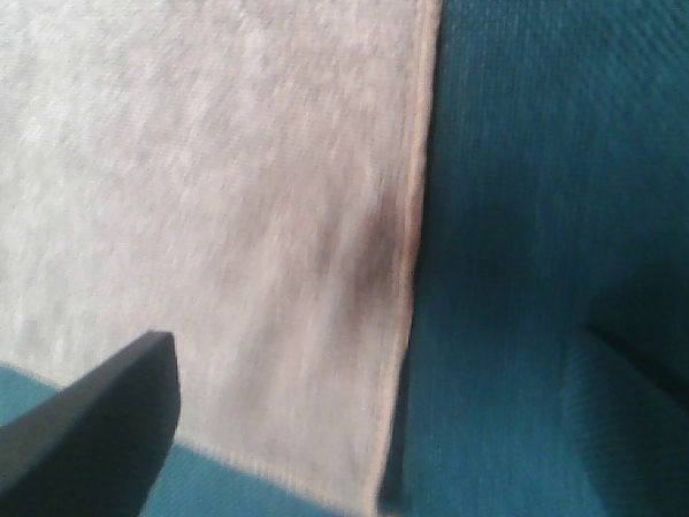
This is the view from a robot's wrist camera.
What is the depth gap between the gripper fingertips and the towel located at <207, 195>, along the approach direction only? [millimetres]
About 55 mm
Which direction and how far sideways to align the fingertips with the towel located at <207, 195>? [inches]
Left: 1.8 in
